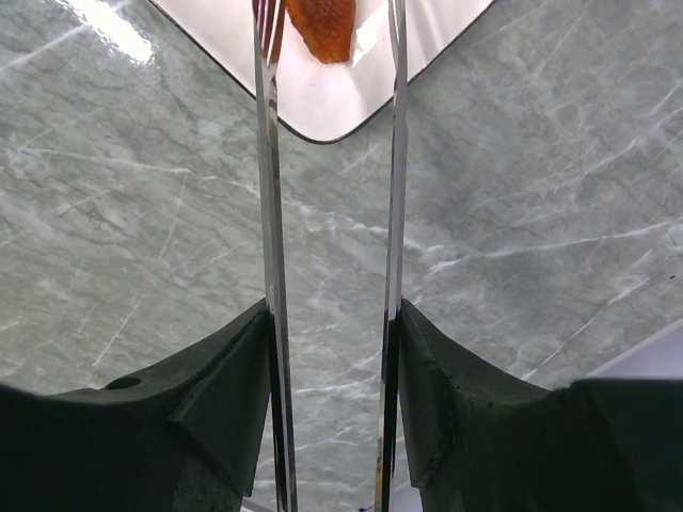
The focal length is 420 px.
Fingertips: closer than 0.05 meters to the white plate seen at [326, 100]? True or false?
False
